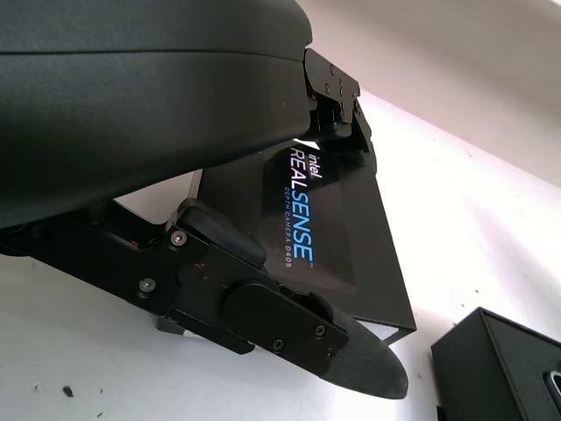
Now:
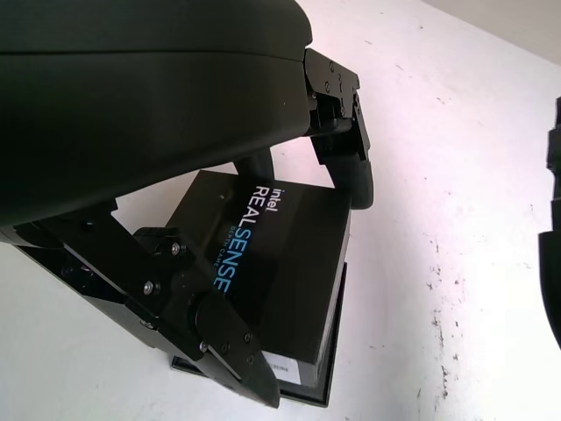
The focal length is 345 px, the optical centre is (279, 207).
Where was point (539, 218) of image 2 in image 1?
out of view
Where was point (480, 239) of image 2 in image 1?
out of view
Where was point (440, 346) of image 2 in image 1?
out of view
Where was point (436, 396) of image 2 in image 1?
out of view
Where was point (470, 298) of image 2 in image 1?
out of view
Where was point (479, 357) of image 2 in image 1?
out of view
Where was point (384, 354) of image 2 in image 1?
out of view
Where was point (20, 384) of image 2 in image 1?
out of view
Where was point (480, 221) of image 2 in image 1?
out of view
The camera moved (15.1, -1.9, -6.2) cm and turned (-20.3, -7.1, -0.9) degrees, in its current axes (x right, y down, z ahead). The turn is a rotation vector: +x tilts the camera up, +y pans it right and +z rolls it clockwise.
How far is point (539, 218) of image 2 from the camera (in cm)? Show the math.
In image 1: out of view, so can't triangulate
Estimated depth ≈ 38.2 cm
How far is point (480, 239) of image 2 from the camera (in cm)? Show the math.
In image 1: out of view, so can't triangulate
Estimated depth ≈ 34.7 cm
